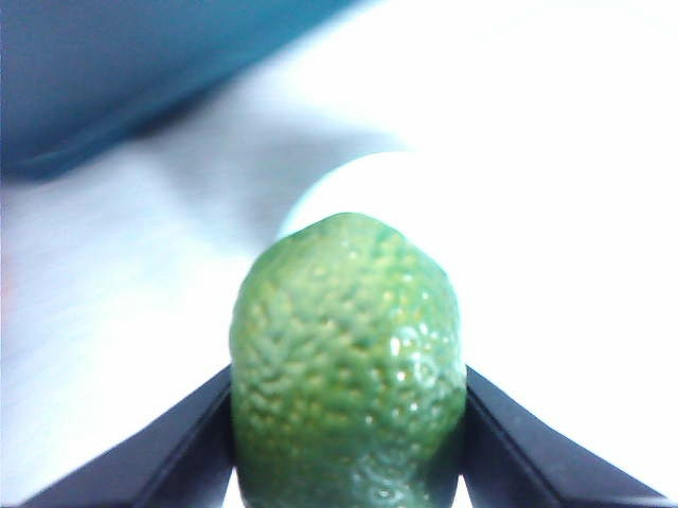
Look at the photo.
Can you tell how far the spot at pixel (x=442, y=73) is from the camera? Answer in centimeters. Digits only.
30.1

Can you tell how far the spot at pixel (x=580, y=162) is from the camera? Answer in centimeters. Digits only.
33.0

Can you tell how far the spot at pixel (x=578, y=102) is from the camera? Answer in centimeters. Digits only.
32.9

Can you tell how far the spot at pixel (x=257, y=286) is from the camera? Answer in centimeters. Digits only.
9.1

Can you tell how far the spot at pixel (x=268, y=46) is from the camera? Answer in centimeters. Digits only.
26.7

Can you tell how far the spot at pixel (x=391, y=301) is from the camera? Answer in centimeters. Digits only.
8.4

